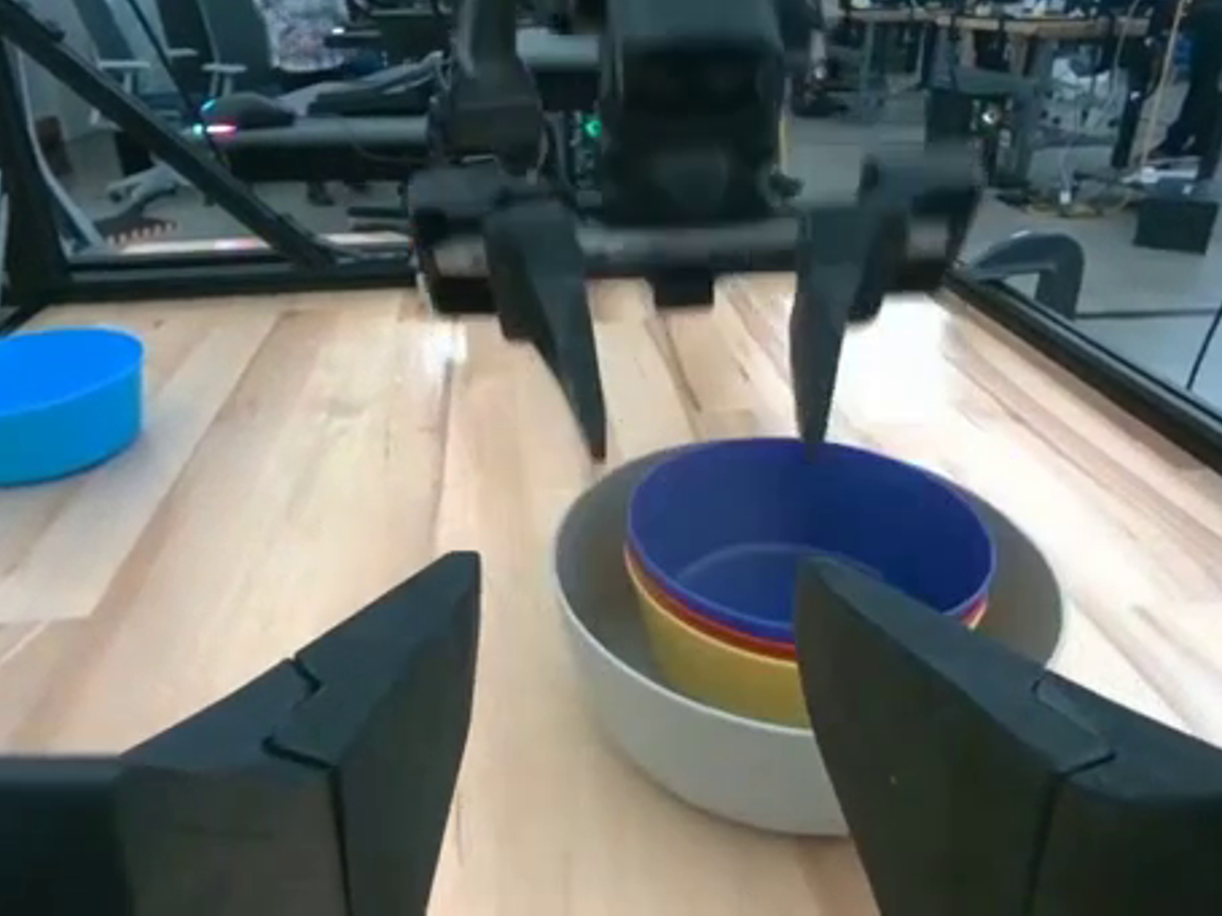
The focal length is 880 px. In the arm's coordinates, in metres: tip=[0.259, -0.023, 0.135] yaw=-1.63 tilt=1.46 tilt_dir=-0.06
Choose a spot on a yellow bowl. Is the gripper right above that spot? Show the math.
Yellow bowl: at (670, 627)
Where the gripper would land: below the picture
Offset right in the picture ≈ 0.016 m
Offset up in the picture ≈ 0.118 m
Picture right, in the arm's axes = (cos(yaw), sin(yaw)) = (cos(-1.63), sin(-1.63)) = (-0.059, -0.998)
Picture up, in the arm's axes = (-sin(yaw), cos(yaw)) = (0.998, -0.059)
Move = offset right × picture right + offset up × picture up = 0.016 × (-0.059, -0.998) + 0.118 × (0.998, -0.059) = (0.117, -0.023) m
New position = tip + move = (0.259, -0.023) + (0.117, -0.023) = (0.376, -0.046) m
Length of the move = √(0.117² + (-0.023)²) = 0.119 m
Lined up (within 0.02 m)? 0.119 ≥ 0.02, so no
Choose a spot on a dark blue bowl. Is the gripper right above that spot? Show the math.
Dark blue bowl: at (809, 538)
Where the gripper would land: below the picture
Offset right in the picture ≈ 0.073 m
Offset up in the picture ≈ 0.179 m
Picture right, in the arm's axes = (cos(yaw), sin(yaw)) = (cos(-1.63), sin(-1.63)) = (-0.059, -0.998)
Picture up, in the arm's axes = (-sin(yaw), cos(yaw)) = (0.998, -0.059)
Move = offset right × picture right + offset up × picture up = 0.073 × (-0.059, -0.998) + 0.179 × (0.998, -0.059) = (0.174, -0.083) m
New position = tip + move = (0.259, -0.023) + (0.174, -0.083) = (0.433, -0.106) m
Length of the move = √(0.174² + (-0.083)²) = 0.193 m
Lined up (within 0.02 m)? 0.193 ≥ 0.02, so no
